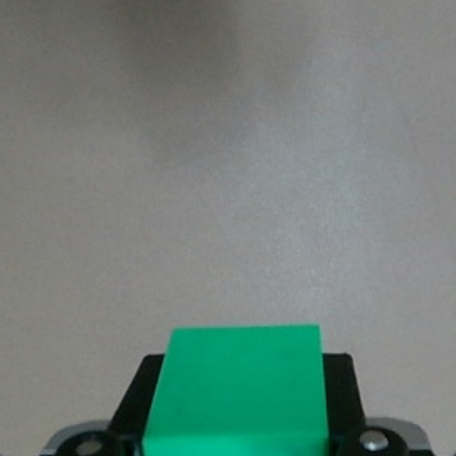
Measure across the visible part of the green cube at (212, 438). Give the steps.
Physical size: about 3.3 cm
Endpoints: (143, 438), (327, 438)
Apparent size = 327 - 143 = 184 px
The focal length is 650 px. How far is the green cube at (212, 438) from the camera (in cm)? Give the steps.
Depth = focal length * physical size / apparent size = 650 * 3.3 / 184 = 11.7 cm
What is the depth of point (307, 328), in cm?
14.8
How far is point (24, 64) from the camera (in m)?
0.297
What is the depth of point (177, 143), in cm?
31.4
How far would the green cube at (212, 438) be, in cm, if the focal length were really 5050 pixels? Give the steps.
Depth = focal length * physical size / apparent size = 5050 * 3.3 / 184 = 90.6 cm
